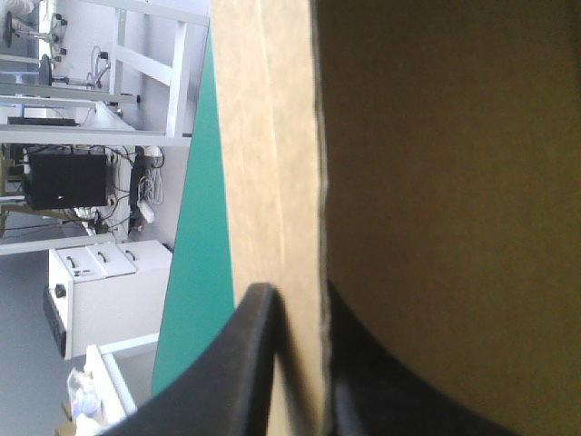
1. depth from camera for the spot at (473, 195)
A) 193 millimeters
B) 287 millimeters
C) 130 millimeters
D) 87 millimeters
A) 193 millimeters
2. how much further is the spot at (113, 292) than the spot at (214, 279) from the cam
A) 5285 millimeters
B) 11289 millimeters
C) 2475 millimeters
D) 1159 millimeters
C) 2475 millimeters
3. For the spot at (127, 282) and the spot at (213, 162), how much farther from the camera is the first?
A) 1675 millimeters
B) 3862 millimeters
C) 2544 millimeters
C) 2544 millimeters
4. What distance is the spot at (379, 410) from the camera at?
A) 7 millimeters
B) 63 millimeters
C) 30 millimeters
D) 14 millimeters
B) 63 millimeters
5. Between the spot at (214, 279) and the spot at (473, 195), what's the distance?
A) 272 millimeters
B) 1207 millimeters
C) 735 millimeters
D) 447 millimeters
D) 447 millimeters
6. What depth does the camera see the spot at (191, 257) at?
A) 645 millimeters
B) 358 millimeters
A) 645 millimeters
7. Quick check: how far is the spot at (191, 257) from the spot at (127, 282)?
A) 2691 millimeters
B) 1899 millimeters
A) 2691 millimeters
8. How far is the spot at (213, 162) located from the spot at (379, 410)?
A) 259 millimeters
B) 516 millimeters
B) 516 millimeters
